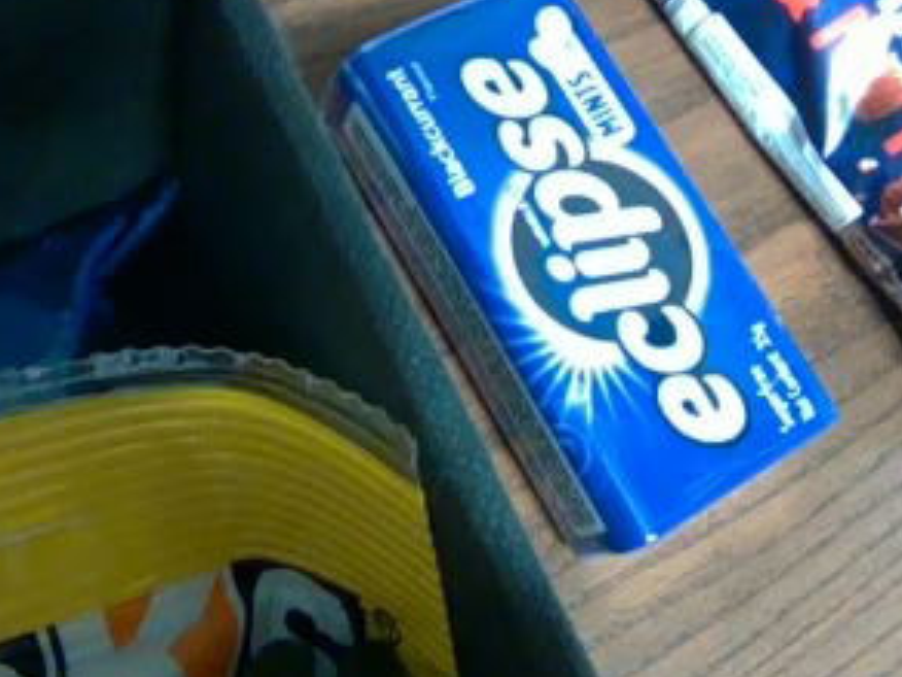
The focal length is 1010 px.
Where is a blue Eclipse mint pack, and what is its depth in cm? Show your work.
Pixel: (653, 387)
Endpoints: (414, 22), (718, 499)
Apparent size = sqrt((718 - 414)**2 + (499 - 22)**2) = 566 px
Actual size ~ 7.7 cm
Distance = focal length * actual size / apparent size = 1010 * 7.7 / 566 = 13.7 cm
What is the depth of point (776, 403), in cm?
13.5
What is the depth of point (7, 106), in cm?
8.5
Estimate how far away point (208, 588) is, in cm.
9.6
